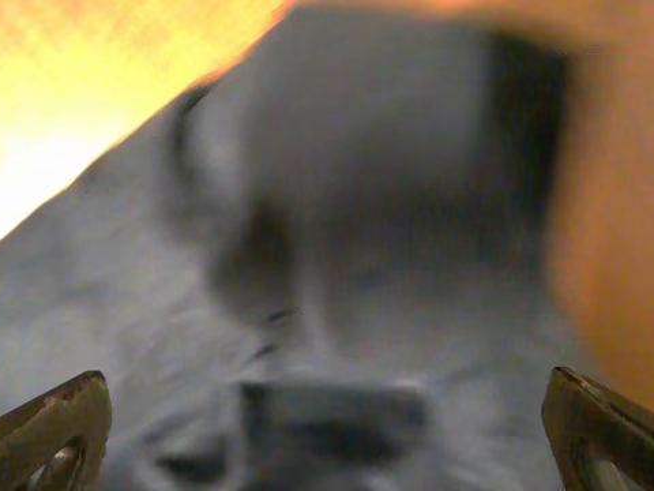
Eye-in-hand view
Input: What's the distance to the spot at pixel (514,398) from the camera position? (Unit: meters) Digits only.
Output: 0.227
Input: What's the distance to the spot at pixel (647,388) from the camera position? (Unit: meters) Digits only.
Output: 0.238
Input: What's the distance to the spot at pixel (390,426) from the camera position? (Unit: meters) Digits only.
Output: 0.219
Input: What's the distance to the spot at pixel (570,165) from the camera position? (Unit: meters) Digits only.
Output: 0.209
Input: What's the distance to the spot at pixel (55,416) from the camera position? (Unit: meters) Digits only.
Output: 0.078
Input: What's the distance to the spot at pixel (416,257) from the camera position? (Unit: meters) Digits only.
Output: 0.205
